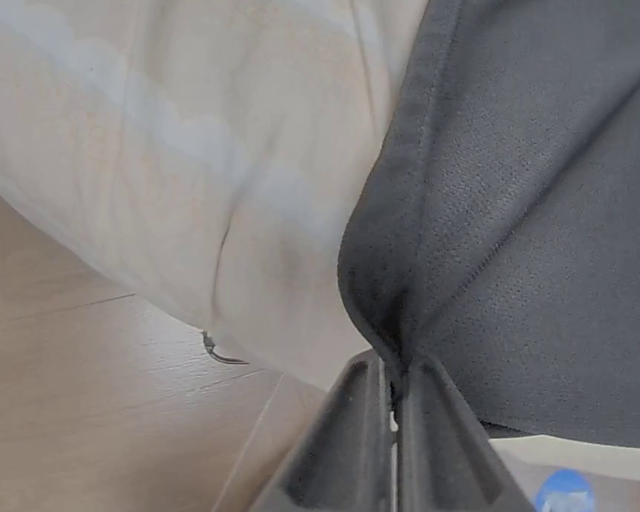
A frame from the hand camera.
<question>In this picture, how far from the camera is the surface at (182, 355)?</question>
<answer>I'd estimate 20.6 inches.</answer>
<question>Is the surface at (549, 325) more than 3.1 inches from where the picture was taken? Return a boolean.</question>
<answer>True</answer>
<question>Is the surface at (497, 30) more distant from the camera than 2.4 inches? Return a boolean.</question>
<answer>True</answer>
<question>Is the surface at (497, 221) farther from the camera than the surface at (96, 317)? Return a boolean.</question>
<answer>False</answer>
<question>How far does the camera sit from the surface at (81, 320)?</question>
<answer>It's roughly 19.5 inches from the lens.</answer>
<question>Please tell me the depth of the surface at (233, 39) as seen from the camera.</question>
<answer>Roughly 5.0 inches from the viewpoint.</answer>
